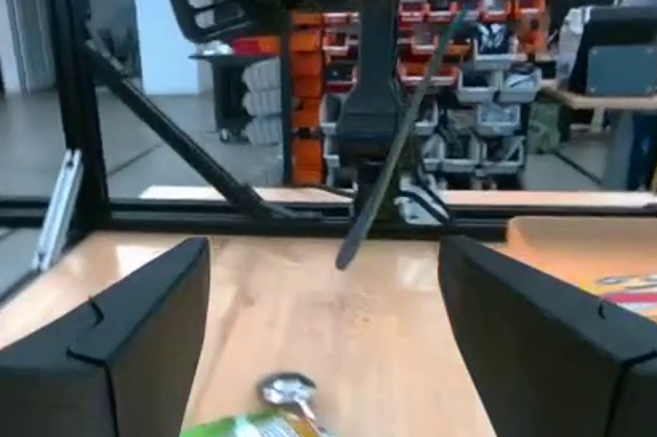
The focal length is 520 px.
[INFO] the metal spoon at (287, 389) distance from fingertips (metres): 0.280
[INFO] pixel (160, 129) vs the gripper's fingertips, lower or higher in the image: higher
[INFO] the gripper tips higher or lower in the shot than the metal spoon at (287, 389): higher
